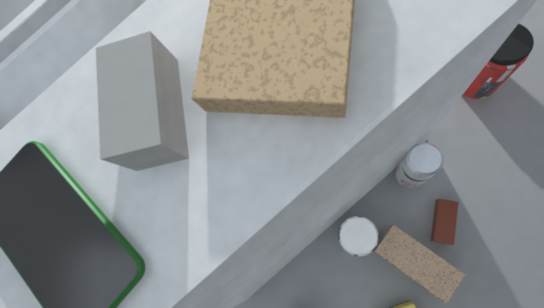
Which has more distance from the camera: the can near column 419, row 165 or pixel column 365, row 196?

Pixel column 365, row 196.

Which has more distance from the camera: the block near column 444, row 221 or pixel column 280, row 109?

The block near column 444, row 221.

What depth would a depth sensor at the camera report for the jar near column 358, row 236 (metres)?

0.541 m.

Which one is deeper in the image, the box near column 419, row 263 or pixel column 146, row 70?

The box near column 419, row 263.

